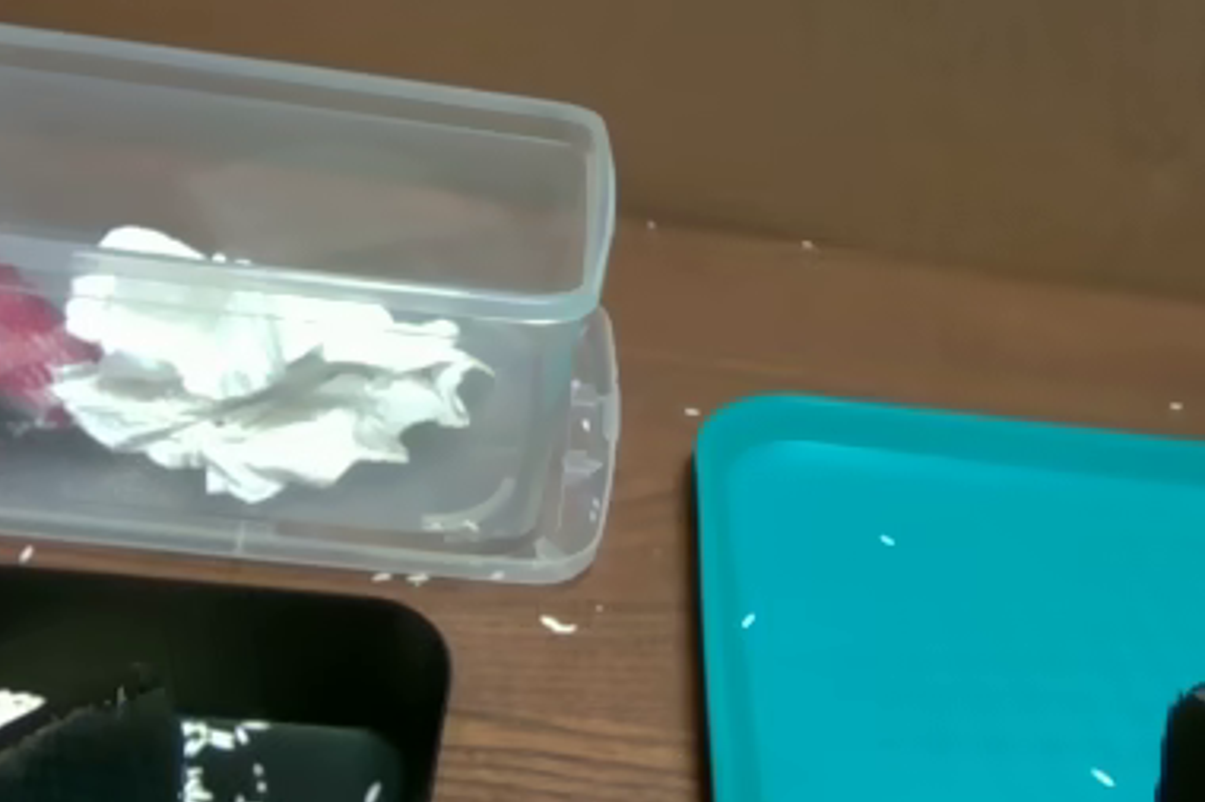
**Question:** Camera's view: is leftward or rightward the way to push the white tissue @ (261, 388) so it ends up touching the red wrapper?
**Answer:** Leftward.

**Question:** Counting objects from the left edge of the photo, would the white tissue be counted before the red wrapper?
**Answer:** No.

